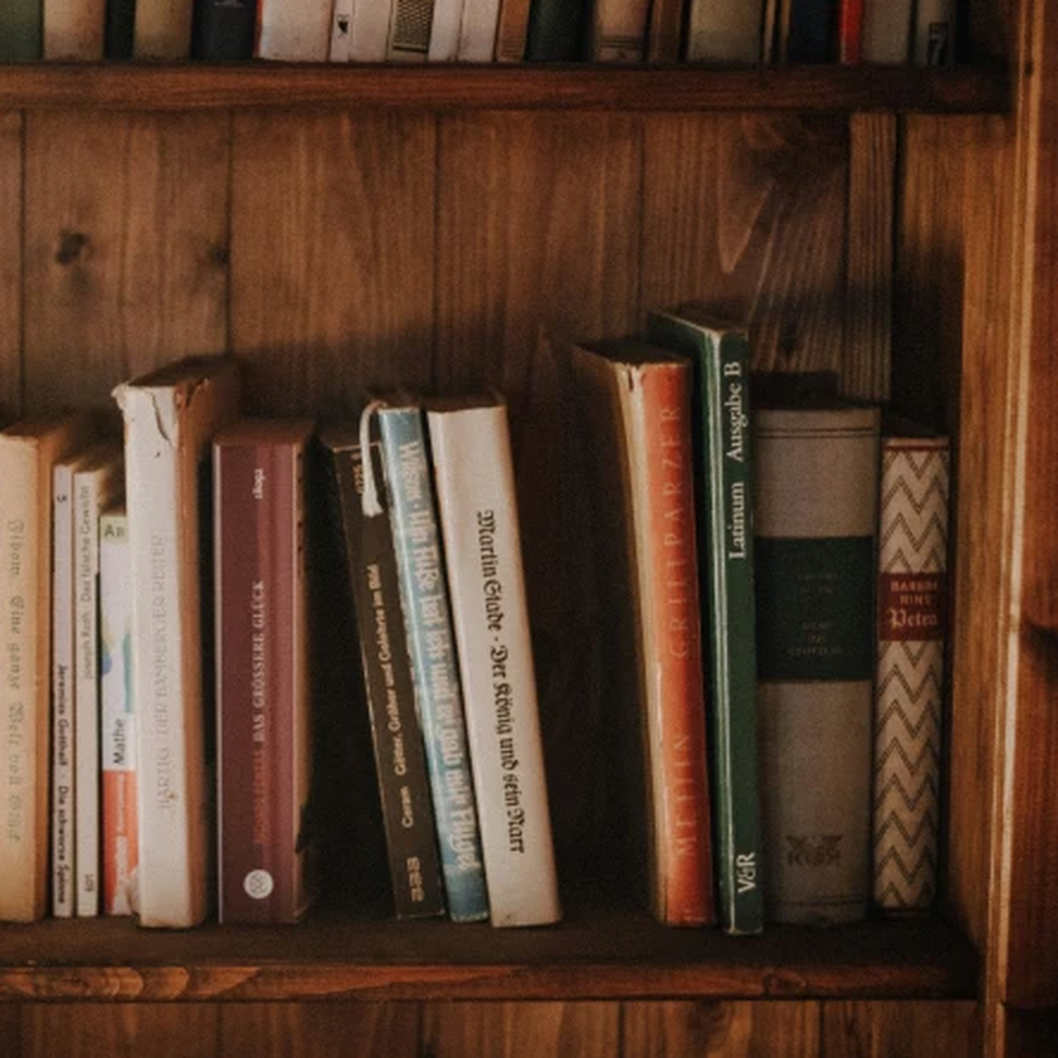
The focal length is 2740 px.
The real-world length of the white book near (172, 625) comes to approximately 21.3 centimetres.
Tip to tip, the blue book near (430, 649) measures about 19.9 centimetres.
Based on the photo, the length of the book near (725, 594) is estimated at 23.6 centimetres.
